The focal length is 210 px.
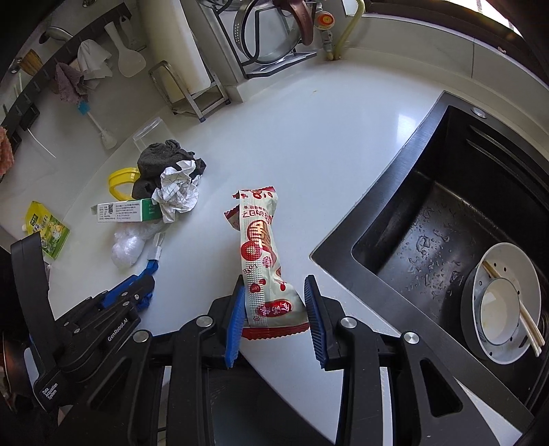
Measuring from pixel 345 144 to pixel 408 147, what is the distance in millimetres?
80

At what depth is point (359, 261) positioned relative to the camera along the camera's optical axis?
17.1 cm

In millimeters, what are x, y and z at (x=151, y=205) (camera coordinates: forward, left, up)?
(218, 147, 34)

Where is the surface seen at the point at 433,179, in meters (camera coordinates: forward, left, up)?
(0.360, -0.349, 0.120)

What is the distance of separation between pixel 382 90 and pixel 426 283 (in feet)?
1.16

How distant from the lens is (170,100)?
44.3cm

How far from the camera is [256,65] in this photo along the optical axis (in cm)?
32.6

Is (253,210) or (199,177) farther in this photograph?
(199,177)

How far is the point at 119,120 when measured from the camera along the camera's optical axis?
39.9cm

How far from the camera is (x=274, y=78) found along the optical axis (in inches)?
14.92

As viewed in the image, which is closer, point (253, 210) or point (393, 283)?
point (253, 210)

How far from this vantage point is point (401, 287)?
31.3 cm

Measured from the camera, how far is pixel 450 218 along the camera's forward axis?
1.076ft

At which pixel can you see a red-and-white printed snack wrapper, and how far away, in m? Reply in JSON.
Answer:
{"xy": [262, 254], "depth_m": 0.114}

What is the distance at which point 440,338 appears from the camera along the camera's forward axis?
4.20 inches

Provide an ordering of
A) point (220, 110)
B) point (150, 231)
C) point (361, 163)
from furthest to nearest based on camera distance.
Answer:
point (220, 110) → point (150, 231) → point (361, 163)

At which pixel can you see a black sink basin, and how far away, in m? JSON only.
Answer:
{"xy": [428, 205], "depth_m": 0.355}

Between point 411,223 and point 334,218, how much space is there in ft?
0.88

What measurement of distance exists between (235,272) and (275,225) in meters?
0.06
